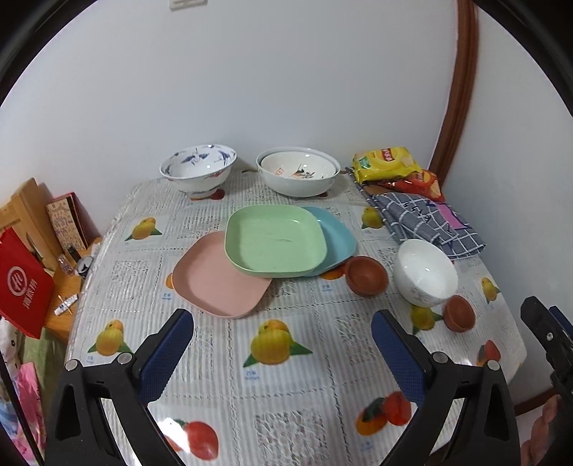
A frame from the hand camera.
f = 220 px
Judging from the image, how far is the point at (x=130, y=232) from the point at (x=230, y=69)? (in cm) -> 44.2 centimeters
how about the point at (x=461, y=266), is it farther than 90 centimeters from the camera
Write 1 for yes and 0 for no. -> 0
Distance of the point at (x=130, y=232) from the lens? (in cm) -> 38.5 centimeters
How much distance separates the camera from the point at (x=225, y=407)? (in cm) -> 20.4 centimeters
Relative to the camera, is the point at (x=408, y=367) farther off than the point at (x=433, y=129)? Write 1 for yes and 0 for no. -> 0
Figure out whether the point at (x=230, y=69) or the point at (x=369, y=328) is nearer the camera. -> the point at (x=369, y=328)
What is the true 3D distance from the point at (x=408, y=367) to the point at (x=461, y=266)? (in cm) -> 47.0 centimeters
